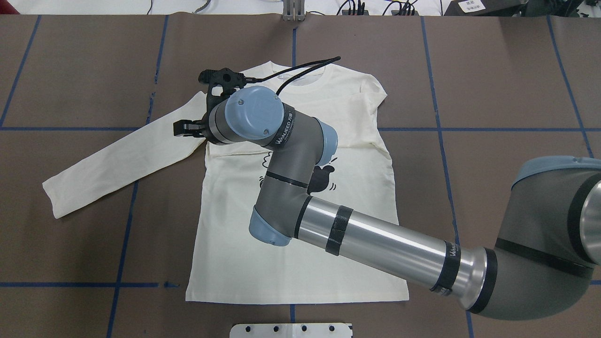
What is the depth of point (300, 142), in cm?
52.1
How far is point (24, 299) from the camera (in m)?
0.735
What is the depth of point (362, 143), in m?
0.868
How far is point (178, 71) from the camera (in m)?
0.963
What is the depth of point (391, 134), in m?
0.895
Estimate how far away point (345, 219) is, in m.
0.502
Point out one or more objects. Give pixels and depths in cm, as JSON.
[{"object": "grey aluminium frame post", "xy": [293, 10], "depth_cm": 98.6}]
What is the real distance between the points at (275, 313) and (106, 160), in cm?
58.3
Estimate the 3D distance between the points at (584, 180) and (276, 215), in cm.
41.3
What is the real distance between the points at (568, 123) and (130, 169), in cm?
119.3
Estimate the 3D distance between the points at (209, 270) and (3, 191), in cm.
56.3
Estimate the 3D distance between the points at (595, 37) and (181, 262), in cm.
137.9
